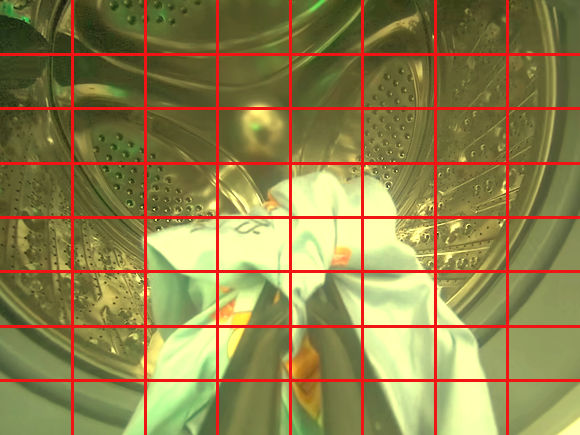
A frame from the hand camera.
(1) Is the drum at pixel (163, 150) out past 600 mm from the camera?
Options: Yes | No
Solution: No
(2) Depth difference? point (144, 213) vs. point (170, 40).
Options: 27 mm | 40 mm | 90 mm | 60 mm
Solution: 90 mm
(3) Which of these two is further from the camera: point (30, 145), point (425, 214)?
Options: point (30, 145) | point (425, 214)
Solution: point (425, 214)
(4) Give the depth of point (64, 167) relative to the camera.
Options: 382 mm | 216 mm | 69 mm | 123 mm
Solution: 382 mm
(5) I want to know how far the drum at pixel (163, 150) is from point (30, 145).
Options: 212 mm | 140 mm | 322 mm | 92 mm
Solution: 140 mm
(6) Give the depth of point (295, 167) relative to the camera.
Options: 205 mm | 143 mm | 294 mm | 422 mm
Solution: 422 mm
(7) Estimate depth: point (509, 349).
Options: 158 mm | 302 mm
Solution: 158 mm
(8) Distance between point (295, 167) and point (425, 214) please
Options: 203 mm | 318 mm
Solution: 203 mm
